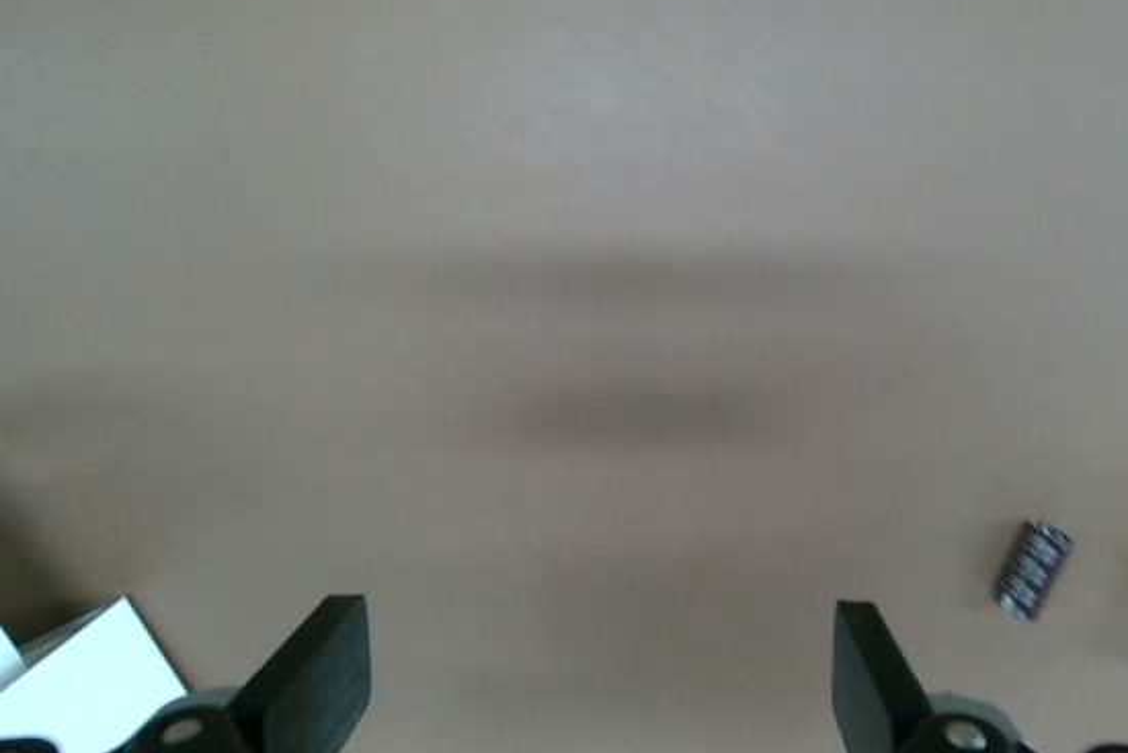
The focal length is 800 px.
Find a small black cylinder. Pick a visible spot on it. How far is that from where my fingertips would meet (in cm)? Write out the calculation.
Where the fingertips would meet: at (609, 620), depth ~ 16.4 cm
Small black cylinder: at (1040, 548), depth ~ 53.3 cm
Ahead = object depth - fingertip depth = 53.3 - 16.4 = 36.9 cm
Right of the fingertips ~ 26.7 cm
Down from the fingertips ~ 8.7 cm
Total distance = sqrt(ahead**2 + right**2 + down**2) = sqrt(36.9**2 + 26.7**2 + 8.7**2) = 46.4 cm
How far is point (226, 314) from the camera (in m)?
0.52
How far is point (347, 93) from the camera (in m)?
0.49
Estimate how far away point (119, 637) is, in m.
0.53
